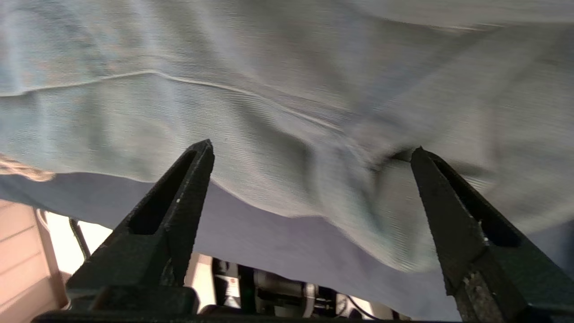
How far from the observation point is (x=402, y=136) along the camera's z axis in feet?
0.454

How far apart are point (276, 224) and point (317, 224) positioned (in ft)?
0.114

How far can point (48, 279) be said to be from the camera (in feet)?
4.275

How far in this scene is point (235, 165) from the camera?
0.176 m

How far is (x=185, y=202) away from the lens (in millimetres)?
89

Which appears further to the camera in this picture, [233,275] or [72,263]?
[72,263]

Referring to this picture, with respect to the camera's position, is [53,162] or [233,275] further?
[233,275]

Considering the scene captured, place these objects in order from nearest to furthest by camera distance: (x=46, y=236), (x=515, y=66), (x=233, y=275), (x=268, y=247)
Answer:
(x=515, y=66)
(x=268, y=247)
(x=233, y=275)
(x=46, y=236)

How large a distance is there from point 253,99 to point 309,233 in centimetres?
12.3

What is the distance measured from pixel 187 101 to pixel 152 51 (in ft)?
0.113

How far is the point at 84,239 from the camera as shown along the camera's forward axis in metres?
1.206

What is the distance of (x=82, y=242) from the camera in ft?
3.961

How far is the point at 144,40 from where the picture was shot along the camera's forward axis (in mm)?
166

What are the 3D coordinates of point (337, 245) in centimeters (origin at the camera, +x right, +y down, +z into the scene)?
(3.9, 6.5, 22.9)

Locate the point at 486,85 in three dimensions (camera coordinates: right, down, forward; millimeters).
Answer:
(83, -32, 120)

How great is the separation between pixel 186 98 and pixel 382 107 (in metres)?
0.112

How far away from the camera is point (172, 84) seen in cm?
17.3

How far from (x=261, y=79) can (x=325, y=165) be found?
58mm

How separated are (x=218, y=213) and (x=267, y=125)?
11.9 centimetres

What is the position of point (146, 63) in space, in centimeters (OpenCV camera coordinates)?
(-8.5, -5.9, 17.3)

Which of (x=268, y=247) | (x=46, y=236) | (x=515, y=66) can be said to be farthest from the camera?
(x=46, y=236)

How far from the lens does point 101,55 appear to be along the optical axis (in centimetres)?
17.6

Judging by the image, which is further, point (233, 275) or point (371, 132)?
point (233, 275)
